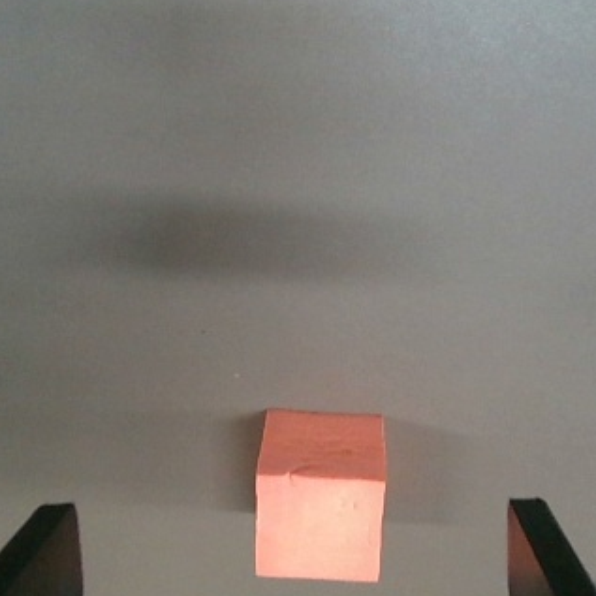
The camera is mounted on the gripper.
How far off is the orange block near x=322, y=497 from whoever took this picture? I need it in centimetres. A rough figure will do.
34 centimetres.
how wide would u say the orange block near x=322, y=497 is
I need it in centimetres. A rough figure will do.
6 centimetres.
